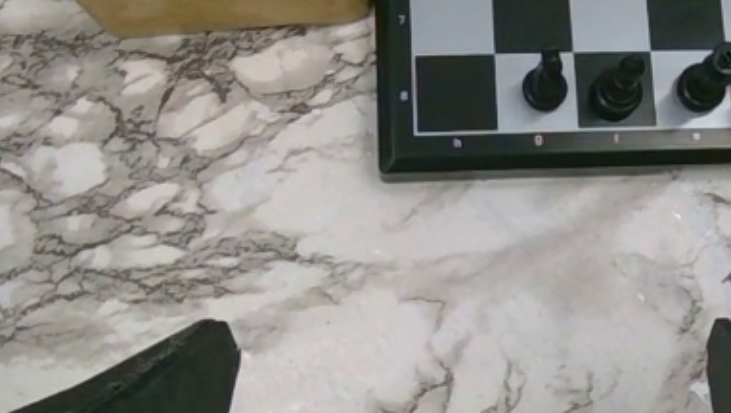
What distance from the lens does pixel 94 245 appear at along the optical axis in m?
0.34

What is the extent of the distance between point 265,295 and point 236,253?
2.0 centimetres

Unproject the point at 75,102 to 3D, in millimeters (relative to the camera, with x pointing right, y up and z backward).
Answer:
(-113, 41, -357)

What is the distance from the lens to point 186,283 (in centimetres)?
33.8

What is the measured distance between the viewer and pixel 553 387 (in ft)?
1.04

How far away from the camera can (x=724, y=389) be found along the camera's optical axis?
13.0 cm

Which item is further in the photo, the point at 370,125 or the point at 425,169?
the point at 370,125

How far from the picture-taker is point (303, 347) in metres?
0.33

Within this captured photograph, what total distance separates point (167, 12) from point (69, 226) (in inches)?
3.61

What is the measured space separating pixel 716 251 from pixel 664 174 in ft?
0.12

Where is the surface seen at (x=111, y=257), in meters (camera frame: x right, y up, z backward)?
(-0.096, -0.020, -0.343)

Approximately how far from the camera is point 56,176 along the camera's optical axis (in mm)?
352

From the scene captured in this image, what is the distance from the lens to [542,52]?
326mm

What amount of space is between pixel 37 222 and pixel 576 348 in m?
0.22

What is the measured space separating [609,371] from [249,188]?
0.16 metres

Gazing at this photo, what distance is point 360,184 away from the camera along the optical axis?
1.114 feet

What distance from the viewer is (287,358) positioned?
0.33 metres

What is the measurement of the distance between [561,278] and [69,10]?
0.23 meters

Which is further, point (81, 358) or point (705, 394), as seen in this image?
point (81, 358)

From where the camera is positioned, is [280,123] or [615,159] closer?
[615,159]

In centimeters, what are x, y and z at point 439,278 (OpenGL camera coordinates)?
(3.0, -2.9, -32.9)
